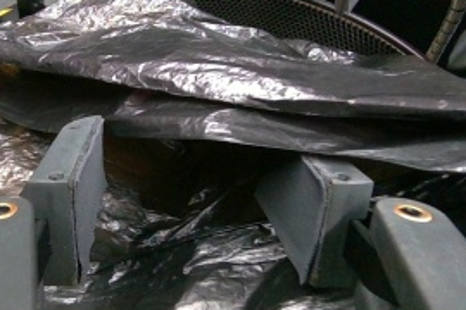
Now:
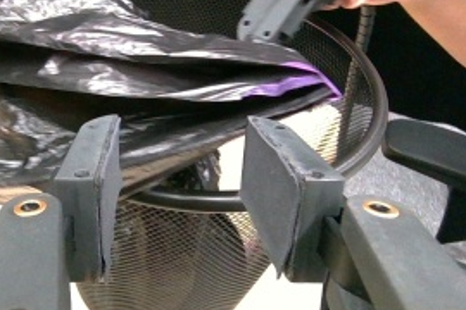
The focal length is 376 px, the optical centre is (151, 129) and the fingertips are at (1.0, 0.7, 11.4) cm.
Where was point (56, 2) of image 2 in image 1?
[104, 8]
